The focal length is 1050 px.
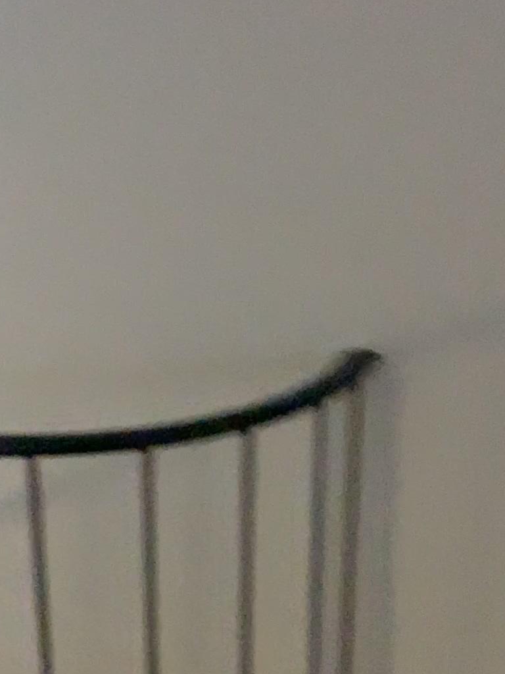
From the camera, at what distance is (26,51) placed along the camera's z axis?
5.07ft

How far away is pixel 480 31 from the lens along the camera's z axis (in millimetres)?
1386

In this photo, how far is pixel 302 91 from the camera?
1464 millimetres

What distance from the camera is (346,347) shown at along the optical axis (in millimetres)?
1559

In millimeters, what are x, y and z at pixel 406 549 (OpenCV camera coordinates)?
(241, 334, 1625)

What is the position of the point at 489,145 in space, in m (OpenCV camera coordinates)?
(0.32, -0.26, 1.42)

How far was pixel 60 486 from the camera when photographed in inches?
69.0

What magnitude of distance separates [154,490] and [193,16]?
73cm

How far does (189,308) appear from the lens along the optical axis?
5.25ft

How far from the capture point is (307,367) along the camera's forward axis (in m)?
1.58

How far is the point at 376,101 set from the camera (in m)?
1.44

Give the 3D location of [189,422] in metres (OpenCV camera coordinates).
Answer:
(-0.10, 0.13, 1.65)

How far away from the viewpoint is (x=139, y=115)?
153 cm
